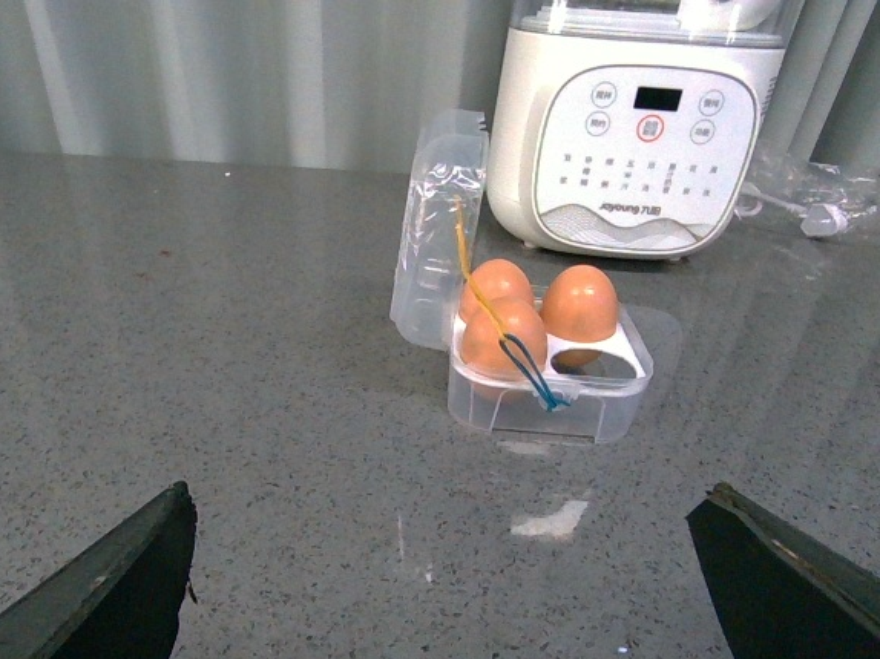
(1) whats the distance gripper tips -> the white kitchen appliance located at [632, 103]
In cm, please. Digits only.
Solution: 42.6
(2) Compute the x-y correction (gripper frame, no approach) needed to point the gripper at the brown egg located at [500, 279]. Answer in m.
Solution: 0.052 right; 0.050 down
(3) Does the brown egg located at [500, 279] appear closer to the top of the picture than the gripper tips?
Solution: yes
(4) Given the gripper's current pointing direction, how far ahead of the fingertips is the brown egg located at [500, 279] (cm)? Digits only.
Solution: 23.4
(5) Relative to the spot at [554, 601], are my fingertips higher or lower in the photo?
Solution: higher
